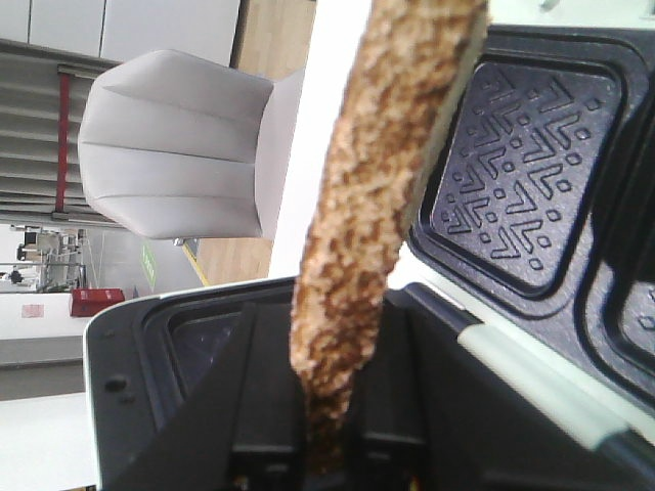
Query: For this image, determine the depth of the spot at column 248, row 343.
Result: It's about 9.4 cm away.
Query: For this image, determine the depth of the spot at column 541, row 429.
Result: It's about 7.4 cm away.
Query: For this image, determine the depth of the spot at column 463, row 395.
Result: It's about 8.0 cm away.
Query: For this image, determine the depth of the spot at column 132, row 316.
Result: It's about 24.5 cm away.
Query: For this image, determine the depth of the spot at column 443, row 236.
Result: It's about 28.8 cm away.
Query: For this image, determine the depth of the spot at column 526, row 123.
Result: It's about 24.8 cm away.
